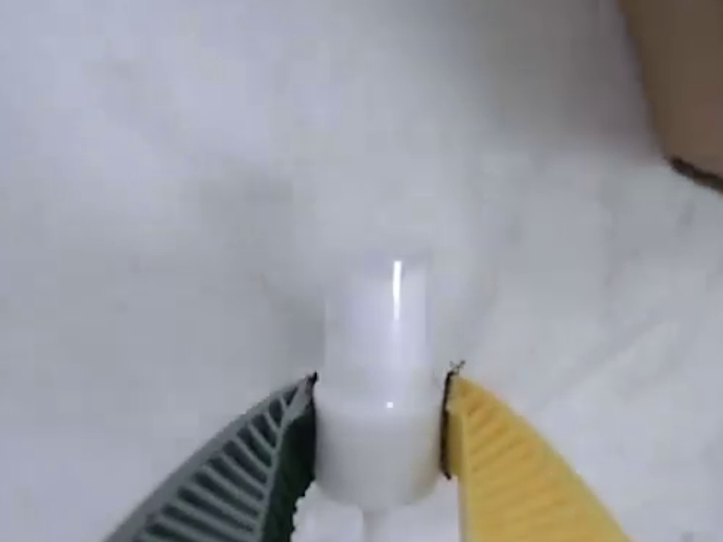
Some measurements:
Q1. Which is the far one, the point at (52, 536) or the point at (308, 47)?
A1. point at (52, 536)

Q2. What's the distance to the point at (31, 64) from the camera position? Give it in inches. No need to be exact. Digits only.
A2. 6

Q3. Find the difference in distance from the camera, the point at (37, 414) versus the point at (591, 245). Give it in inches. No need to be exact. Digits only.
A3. 1

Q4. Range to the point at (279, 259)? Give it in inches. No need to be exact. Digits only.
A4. 6

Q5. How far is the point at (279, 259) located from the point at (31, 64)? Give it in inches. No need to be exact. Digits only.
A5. 3

